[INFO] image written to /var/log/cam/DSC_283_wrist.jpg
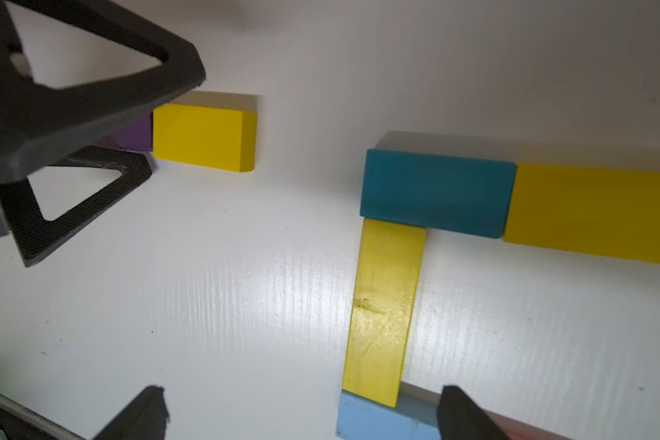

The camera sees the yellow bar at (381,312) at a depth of 6.3 inches.
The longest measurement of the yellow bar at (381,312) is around 3.5 inches.
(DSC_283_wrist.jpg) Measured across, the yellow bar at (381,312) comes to 1.1 inches.
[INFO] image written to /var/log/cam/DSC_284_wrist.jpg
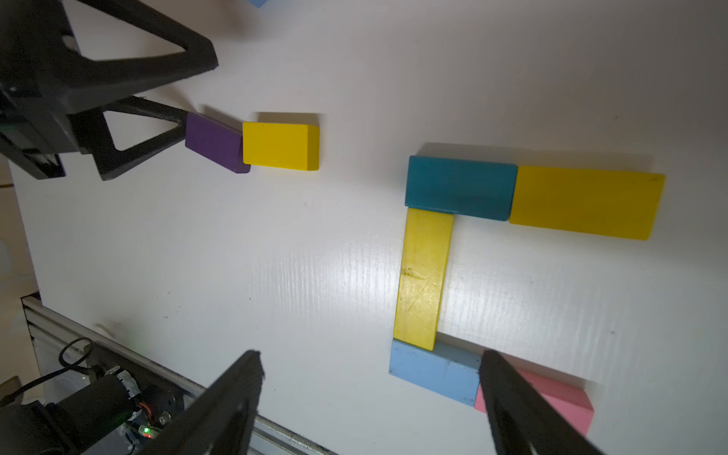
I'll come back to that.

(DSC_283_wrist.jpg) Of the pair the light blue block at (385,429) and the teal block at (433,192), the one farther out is the light blue block.
